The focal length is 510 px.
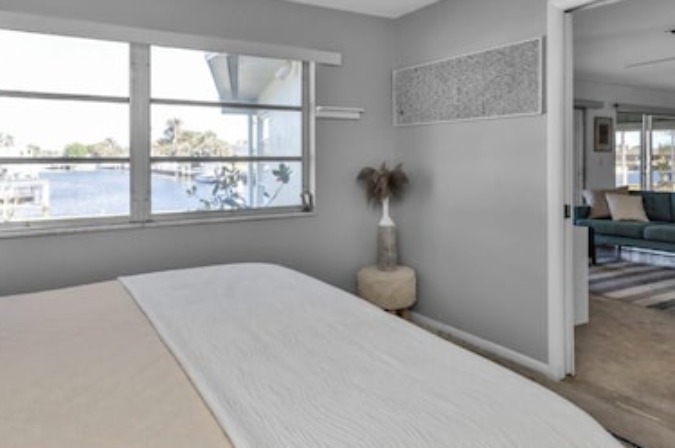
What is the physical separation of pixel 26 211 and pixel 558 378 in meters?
3.31

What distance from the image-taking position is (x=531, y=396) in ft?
4.57

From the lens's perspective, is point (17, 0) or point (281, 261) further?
point (281, 261)

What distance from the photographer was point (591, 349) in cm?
367

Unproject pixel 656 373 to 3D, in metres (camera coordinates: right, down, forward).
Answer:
(1.98, 0.90, 3.29)

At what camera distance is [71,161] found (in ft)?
10.1

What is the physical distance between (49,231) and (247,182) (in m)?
1.31

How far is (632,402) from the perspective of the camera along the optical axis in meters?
2.91

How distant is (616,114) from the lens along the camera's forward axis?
7543mm

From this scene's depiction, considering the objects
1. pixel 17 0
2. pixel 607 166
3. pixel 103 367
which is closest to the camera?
pixel 103 367

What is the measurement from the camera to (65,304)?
223 centimetres

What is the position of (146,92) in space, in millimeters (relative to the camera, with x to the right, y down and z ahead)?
(-1249, -870, 3225)

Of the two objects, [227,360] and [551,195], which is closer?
[227,360]

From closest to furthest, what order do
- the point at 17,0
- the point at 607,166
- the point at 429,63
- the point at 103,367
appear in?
the point at 103,367 → the point at 17,0 → the point at 429,63 → the point at 607,166

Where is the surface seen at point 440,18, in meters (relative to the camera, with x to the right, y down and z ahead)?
(0.78, -1.57, 3.70)

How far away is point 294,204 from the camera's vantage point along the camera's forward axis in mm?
3906

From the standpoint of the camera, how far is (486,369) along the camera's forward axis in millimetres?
1545

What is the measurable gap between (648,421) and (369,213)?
227 cm

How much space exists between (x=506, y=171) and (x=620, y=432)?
5.10ft

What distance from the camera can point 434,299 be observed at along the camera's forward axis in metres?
4.04

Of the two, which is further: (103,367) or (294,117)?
(294,117)

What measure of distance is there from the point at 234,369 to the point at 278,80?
266 centimetres

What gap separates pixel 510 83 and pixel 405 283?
1.63m
